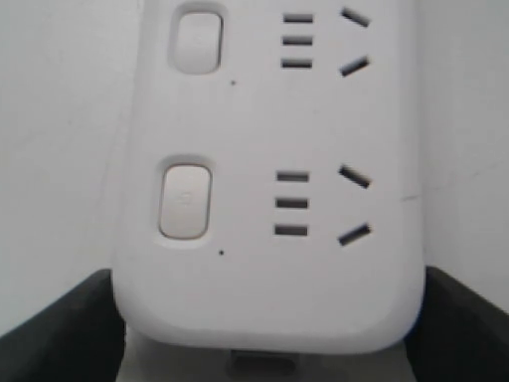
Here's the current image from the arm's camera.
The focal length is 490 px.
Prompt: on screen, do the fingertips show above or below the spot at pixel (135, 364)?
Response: above

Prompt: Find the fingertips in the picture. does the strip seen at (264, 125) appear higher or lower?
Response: higher

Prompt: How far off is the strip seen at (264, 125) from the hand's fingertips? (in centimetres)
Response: 4.9 cm

